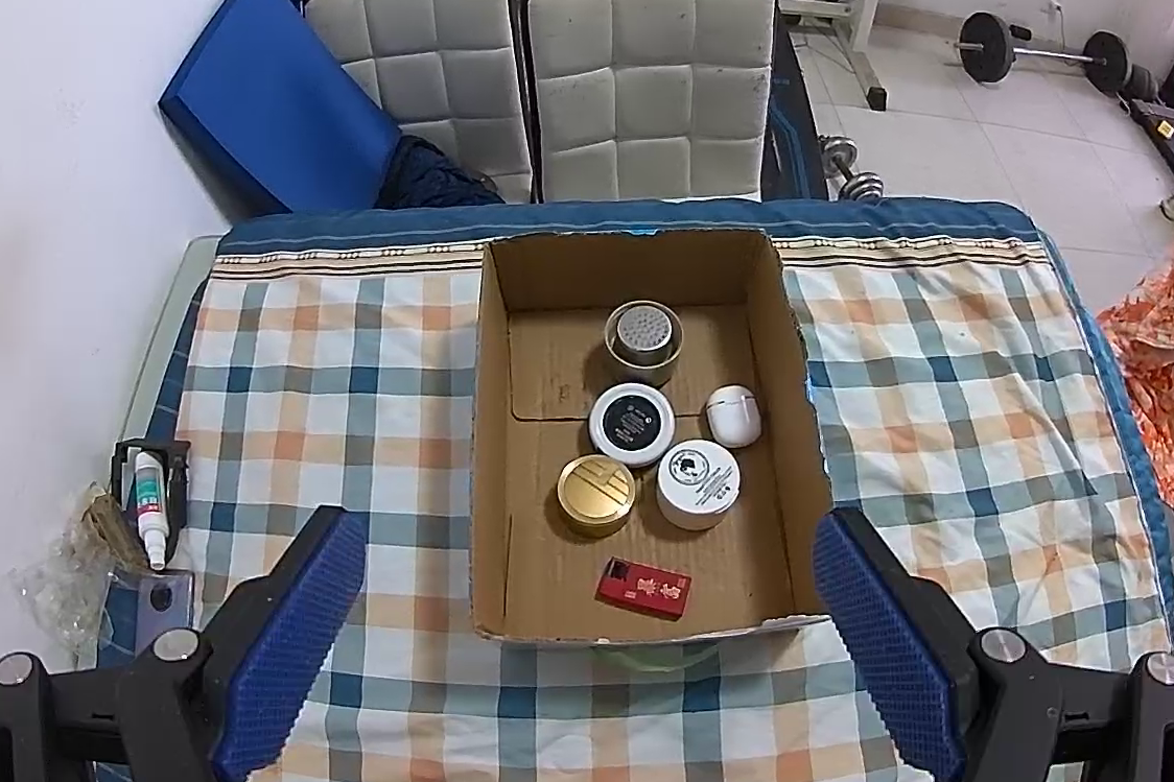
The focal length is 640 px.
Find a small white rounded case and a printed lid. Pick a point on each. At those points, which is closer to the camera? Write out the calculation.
Small white rounded case: pixel (733, 416), depth ≈ 55.9 cm
Printed lid: pixel (697, 483), depth ≈ 50.8 cm
Depths: 50.8 < 55.9
Closer: printed lid
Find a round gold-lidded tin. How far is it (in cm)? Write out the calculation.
Pixel: (597, 494)
Edge pixels: (567, 464), (624, 521)
Size in pixels = √((624 - 567)² + (521 - 464)²) = 81 px
Actual size ≈ 6.8 cm
Depth = focal length · actual size / size in pixels = 640 · 6.8 / 81 = 53.7 cm
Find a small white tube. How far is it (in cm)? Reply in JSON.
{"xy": [148, 504], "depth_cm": 52.0}
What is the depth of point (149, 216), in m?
0.673
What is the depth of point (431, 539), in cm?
53.1
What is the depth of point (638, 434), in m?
0.550
